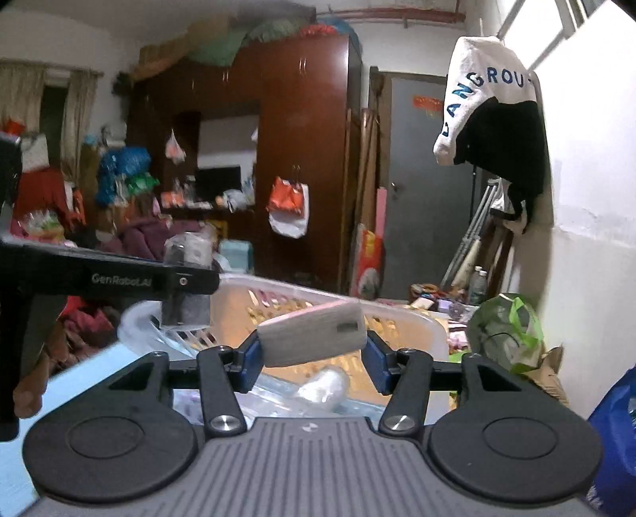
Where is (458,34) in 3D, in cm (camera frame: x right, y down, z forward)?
(140.7, -228.9, 199.9)

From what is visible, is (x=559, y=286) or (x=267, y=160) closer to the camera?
(x=559, y=286)

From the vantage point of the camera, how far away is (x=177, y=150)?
283.5cm

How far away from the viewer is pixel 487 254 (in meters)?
1.450

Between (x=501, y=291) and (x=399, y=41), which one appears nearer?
(x=501, y=291)

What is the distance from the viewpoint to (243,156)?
294.3cm

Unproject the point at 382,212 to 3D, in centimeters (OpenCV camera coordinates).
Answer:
(58.9, -47.6, 256.2)

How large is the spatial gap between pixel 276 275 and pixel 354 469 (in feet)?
8.506

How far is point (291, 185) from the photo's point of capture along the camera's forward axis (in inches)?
92.80

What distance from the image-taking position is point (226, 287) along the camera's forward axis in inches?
14.83

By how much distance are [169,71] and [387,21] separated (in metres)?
2.391

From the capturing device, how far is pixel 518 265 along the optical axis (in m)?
1.149

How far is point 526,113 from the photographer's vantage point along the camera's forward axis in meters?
0.850

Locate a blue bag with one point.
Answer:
(612,429)

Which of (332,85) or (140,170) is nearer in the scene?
(332,85)

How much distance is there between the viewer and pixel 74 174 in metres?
2.546

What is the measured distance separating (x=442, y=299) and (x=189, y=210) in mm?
2457

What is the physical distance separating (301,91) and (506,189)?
186.2cm

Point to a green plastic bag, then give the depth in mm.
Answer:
(505,334), 776 mm

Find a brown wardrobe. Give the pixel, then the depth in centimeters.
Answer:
[301, 158], 231.4 centimeters

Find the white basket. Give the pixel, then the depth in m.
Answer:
[301, 290], 0.353 m
